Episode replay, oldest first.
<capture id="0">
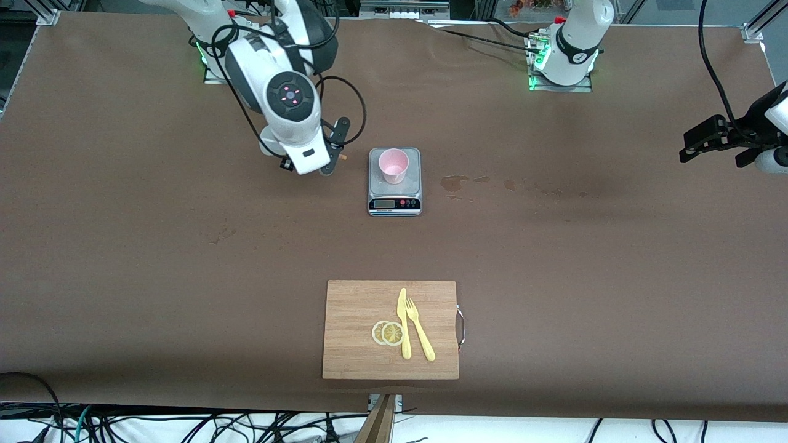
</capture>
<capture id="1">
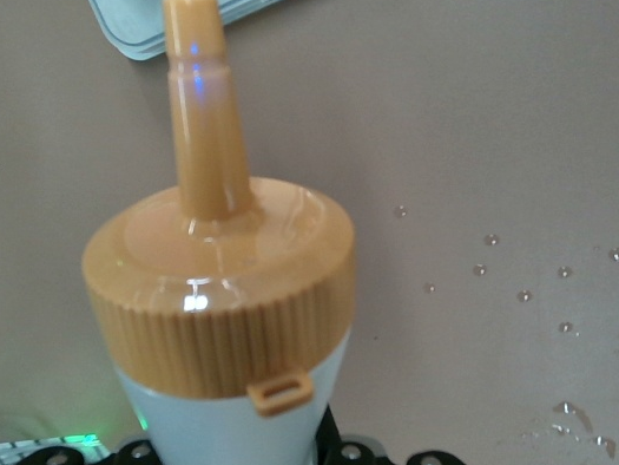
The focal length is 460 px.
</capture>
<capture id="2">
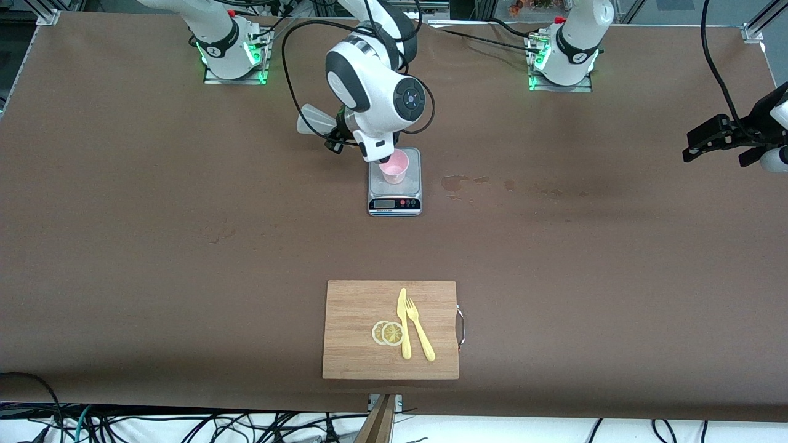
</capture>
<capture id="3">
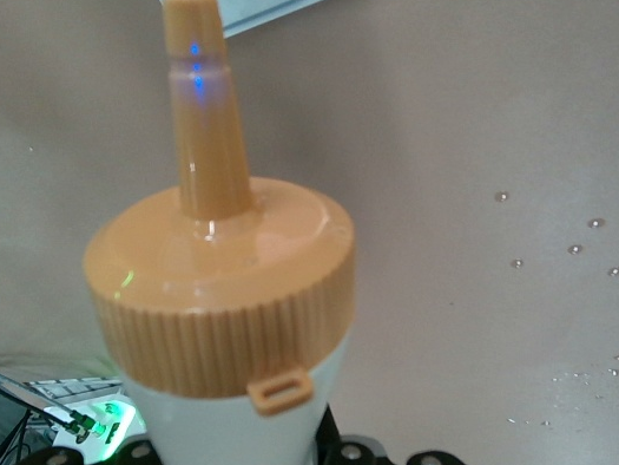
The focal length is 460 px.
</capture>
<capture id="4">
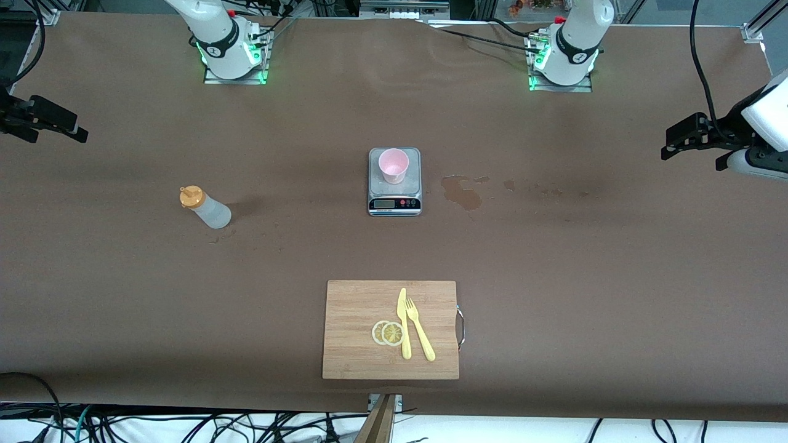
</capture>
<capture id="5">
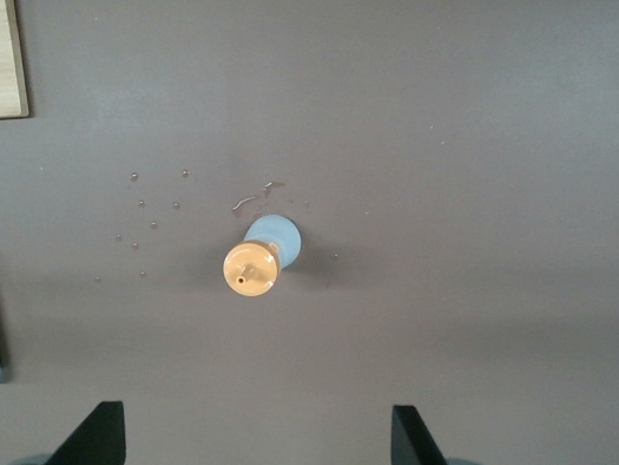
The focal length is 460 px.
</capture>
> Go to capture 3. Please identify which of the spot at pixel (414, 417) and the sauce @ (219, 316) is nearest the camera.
sauce @ (219, 316)
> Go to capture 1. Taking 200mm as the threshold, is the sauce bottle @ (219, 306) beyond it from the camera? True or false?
false
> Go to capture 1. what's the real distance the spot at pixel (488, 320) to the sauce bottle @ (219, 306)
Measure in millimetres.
344
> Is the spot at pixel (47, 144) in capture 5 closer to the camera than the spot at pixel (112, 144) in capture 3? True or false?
false
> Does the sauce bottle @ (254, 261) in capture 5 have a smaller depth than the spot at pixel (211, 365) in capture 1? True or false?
false
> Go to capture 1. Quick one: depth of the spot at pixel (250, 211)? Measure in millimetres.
126
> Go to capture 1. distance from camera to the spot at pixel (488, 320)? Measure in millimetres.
369
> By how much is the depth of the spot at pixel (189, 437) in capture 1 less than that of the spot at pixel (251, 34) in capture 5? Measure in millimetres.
474
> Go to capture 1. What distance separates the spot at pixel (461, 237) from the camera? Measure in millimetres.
347
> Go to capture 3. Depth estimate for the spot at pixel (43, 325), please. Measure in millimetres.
499
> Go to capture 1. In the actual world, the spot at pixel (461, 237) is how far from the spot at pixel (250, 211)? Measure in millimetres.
257
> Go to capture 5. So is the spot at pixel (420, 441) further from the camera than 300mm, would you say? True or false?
false
